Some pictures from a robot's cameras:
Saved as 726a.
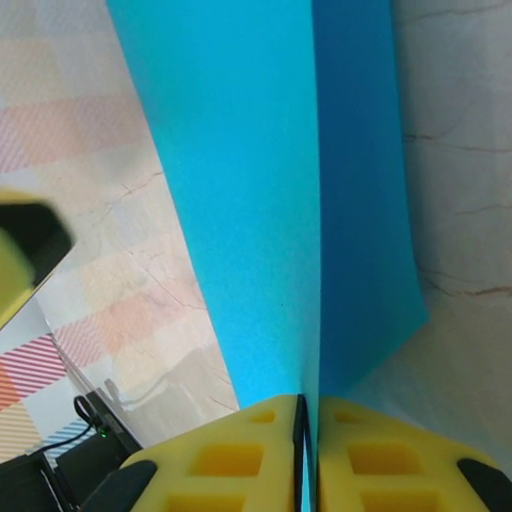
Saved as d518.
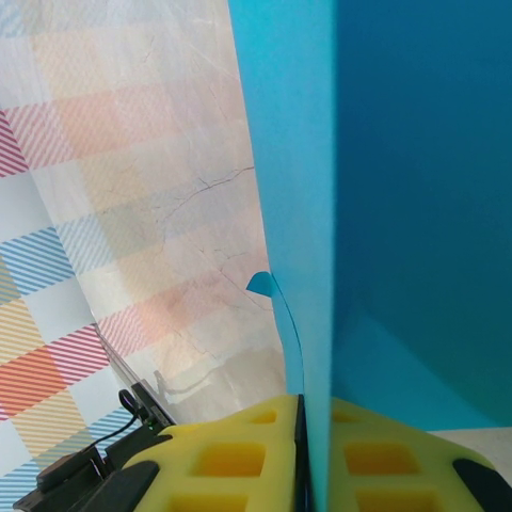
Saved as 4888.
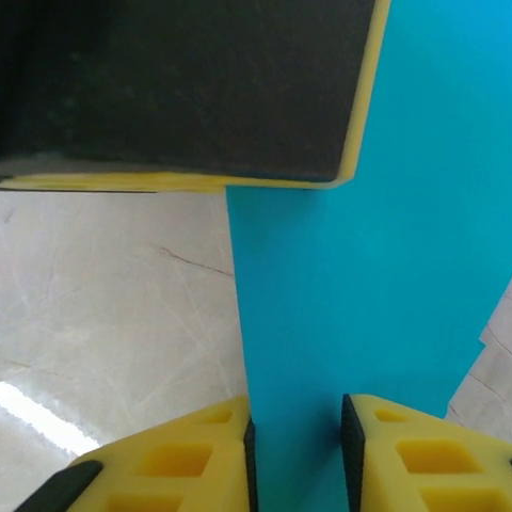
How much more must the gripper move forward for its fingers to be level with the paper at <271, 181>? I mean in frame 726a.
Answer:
1 in from the fingertips.
